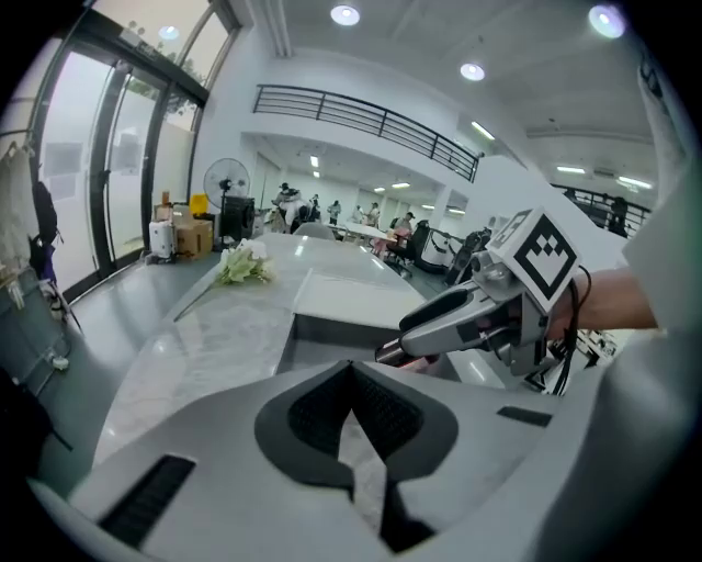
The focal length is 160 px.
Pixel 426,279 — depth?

3.363 m, roughly.

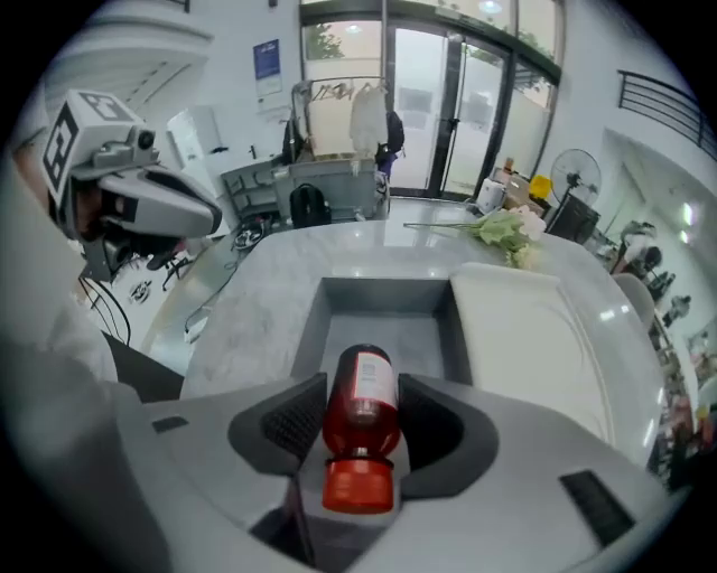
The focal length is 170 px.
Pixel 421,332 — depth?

0.172 m, roughly.

